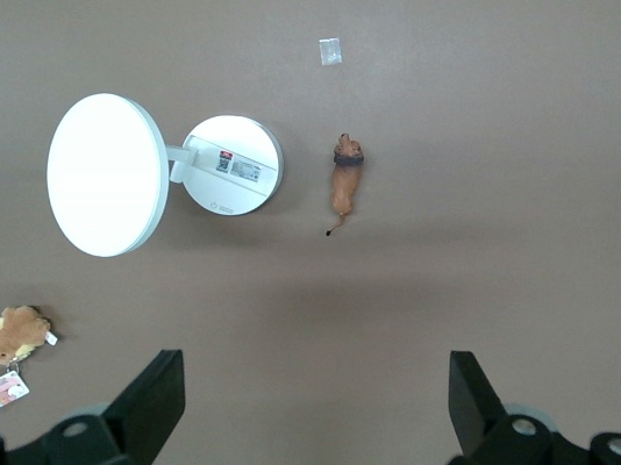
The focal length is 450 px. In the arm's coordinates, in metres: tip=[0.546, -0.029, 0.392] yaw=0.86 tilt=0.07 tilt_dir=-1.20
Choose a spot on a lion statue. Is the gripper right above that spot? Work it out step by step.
Lion statue: pixel (344, 180)
Going straight down, the gripper lands at: (347, 198)
Error right in the image ≈ -0.003 m
Error up in the image ≈ 0.023 m
Image right, in the arm's axes = (cos(yaw), sin(yaw)) = (cos(0.86), sin(0.86)) = (0.652, 0.758)
Image up, in the arm's axes = (-sin(yaw), cos(yaw)) = (-0.758, 0.652)
Move = error right × image right + error up × image up = -0.003 × (0.652, 0.758) + 0.023 × (-0.758, 0.652) = (-0.019, 0.013) m
Target = tip + move = (0.546, -0.029) + (-0.019, 0.013) = (0.527, -0.016) m
Length of the move = √((-0.019)² + 0.013²) = 0.023 m
Lined up (within 0.02 m)? 0.023 ≥ 0.02, so no
